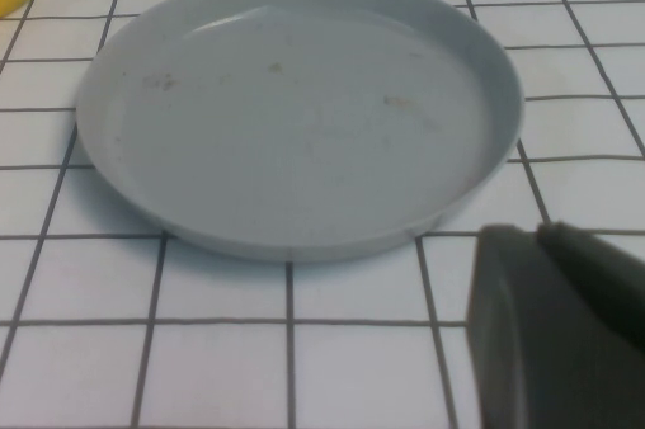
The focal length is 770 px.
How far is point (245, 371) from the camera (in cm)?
25.1
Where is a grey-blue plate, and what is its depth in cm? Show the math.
Position in the image: (300, 107)
Endpoints: (76, 116), (522, 116)
Size in the image = 522 - 76 = 446 px
Real size ≈ 18.3 cm
Depth = focal length × real size / size in the image = 770 × 18.3 / 446 = 31.6 cm
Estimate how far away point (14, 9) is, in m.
0.427
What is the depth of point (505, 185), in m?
0.306
